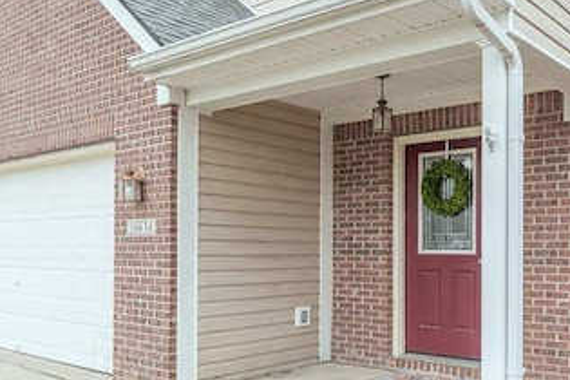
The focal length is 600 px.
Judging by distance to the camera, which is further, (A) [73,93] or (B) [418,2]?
(A) [73,93]

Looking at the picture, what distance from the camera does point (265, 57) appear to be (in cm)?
478

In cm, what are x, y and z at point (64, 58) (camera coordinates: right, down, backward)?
(-230, -138, -710)

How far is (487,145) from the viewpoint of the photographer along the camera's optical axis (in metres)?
3.40

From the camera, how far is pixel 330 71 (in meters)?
4.52

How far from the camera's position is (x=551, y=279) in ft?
15.8

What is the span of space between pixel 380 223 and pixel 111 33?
326 cm

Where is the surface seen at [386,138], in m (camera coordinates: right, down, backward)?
(1.06, -0.53, -6.22)

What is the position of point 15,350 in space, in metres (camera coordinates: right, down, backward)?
(-3.26, 2.00, -8.03)

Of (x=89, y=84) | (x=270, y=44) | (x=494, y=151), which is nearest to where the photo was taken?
(x=494, y=151)

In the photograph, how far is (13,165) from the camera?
808 centimetres

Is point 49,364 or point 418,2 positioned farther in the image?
point 49,364

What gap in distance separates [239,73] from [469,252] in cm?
265

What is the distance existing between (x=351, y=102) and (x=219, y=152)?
4.68 feet

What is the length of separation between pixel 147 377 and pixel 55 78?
11.5 feet

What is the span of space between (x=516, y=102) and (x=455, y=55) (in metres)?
0.71

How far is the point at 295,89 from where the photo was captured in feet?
16.5

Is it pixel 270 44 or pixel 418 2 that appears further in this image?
pixel 270 44

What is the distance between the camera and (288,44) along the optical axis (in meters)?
4.46

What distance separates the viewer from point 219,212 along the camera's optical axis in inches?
229

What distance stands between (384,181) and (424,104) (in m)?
0.92

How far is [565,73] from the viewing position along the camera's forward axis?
13.3 ft

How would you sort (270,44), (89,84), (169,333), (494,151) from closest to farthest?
(494,151) → (270,44) → (169,333) → (89,84)
